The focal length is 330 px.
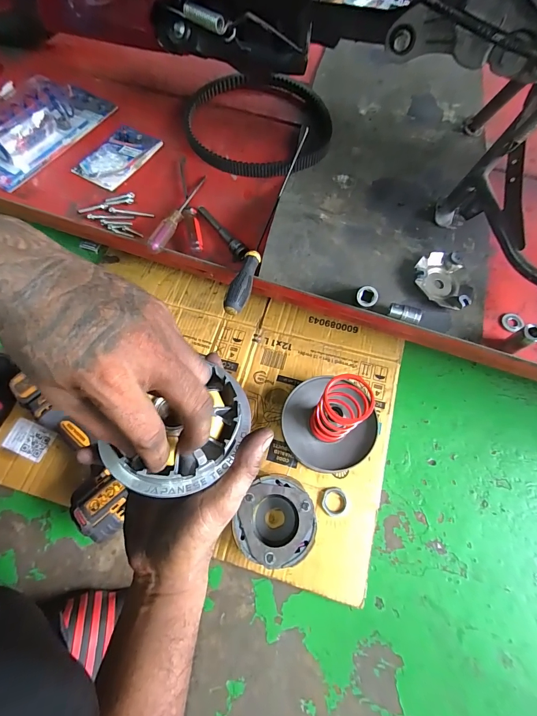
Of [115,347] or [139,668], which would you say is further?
[139,668]

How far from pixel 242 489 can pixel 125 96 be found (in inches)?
32.73

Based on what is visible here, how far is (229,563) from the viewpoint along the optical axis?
18.22 inches

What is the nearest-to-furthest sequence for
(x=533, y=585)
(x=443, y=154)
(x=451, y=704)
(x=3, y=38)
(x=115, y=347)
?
(x=115, y=347) < (x=451, y=704) < (x=533, y=585) < (x=443, y=154) < (x=3, y=38)

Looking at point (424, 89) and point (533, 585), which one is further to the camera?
point (424, 89)

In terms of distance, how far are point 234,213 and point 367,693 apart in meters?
0.685

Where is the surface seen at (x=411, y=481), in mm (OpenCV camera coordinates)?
(221, 191, 510)

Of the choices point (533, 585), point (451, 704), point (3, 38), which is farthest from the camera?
point (3, 38)

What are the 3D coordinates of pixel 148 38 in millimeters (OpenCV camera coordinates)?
(-163, -435, 450)

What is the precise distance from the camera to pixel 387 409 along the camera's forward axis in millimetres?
541

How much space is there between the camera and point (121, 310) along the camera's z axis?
18.2 cm

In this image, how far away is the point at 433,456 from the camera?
0.525 meters

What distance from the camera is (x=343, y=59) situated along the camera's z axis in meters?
0.657

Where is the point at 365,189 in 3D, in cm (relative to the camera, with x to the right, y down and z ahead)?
(16.3, -28.3, 55.3)

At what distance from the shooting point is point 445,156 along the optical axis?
1.885ft

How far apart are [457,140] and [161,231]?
1.781 ft

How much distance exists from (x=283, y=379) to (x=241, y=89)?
579 millimetres

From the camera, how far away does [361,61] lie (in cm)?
66.2

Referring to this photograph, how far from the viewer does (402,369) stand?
576 millimetres

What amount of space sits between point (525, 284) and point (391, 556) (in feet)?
1.424

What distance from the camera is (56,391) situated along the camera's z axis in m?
0.185

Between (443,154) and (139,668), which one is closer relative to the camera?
(139,668)

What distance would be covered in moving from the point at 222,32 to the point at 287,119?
0.936 ft
